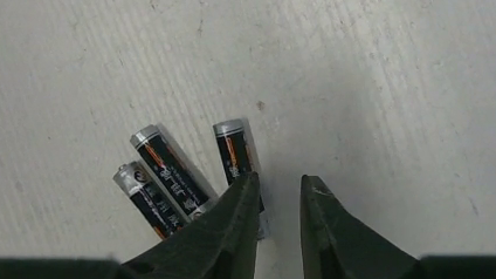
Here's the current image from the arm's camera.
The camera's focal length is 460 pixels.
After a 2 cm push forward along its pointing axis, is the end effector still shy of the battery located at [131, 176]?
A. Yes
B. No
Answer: B
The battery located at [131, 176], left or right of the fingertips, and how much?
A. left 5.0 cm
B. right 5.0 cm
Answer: A
